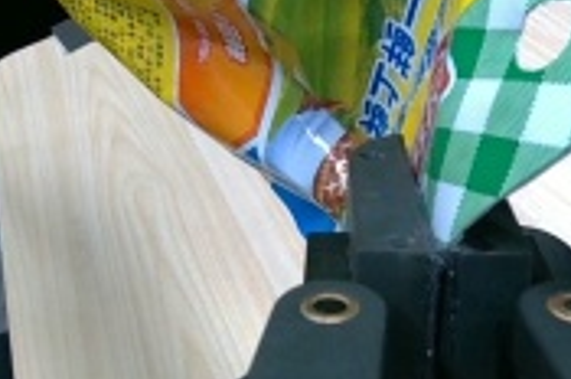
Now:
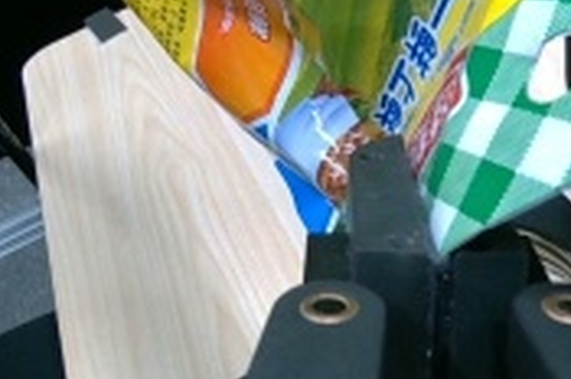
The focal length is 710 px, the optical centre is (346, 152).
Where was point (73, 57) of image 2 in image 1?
[38, 65]
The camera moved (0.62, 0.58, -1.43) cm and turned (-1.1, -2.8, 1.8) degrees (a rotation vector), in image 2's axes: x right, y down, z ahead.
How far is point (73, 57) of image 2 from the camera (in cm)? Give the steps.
Same point in image 1: (38, 65)
Lens distortion: small
With the camera's turn undone = (38, 65) rotated by (1.1, 2.8, -1.8) degrees = (75, 62)
Disparity in y = 62 - 57 = 5 px, too small to triangulate
Estimated depth ≈ 49.1 cm
